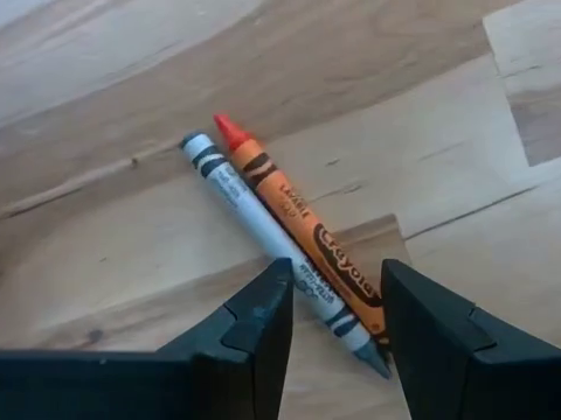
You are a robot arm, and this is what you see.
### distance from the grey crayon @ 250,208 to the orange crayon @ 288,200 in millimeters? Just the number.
11

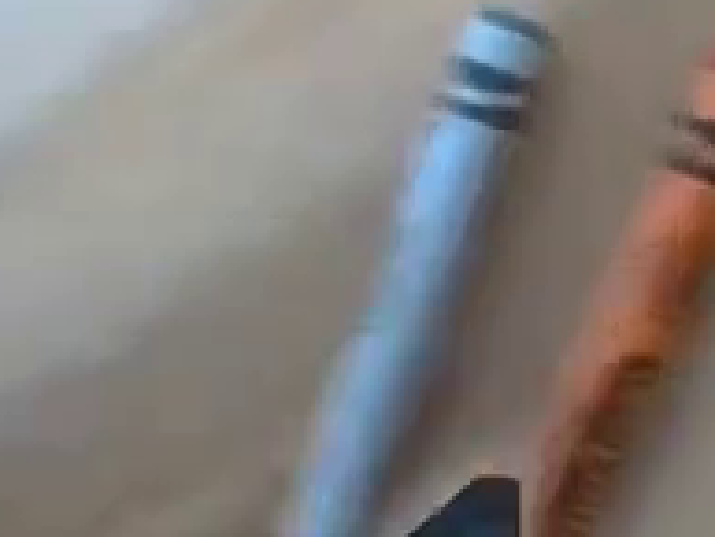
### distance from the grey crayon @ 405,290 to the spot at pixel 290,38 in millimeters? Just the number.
35

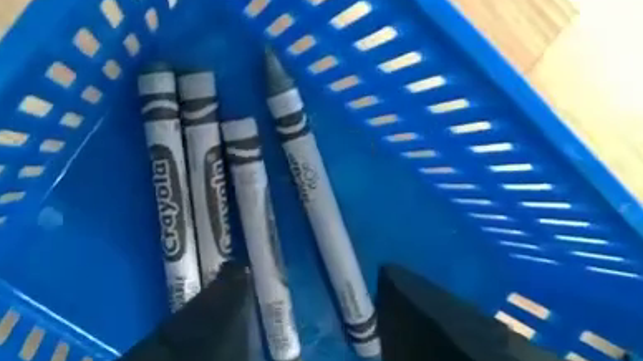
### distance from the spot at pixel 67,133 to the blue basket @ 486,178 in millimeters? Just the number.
99

